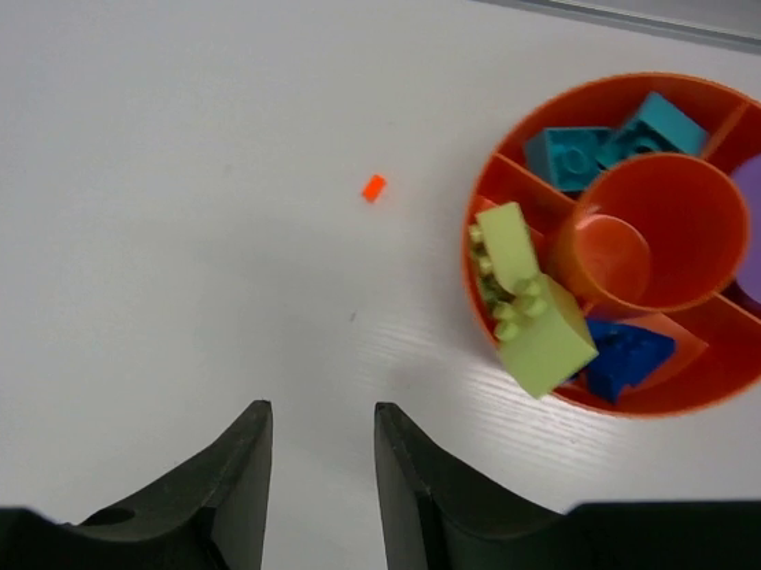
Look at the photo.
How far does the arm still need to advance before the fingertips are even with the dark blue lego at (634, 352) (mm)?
Approx. 79 millimetres
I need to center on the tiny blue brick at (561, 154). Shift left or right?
Right
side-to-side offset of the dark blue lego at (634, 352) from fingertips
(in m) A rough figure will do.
Right by 0.15 metres
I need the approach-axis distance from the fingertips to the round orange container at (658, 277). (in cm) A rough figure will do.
Approx. 12 centimetres
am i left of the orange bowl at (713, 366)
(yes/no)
Yes
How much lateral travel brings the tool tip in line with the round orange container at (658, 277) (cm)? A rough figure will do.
Right by 17 centimetres
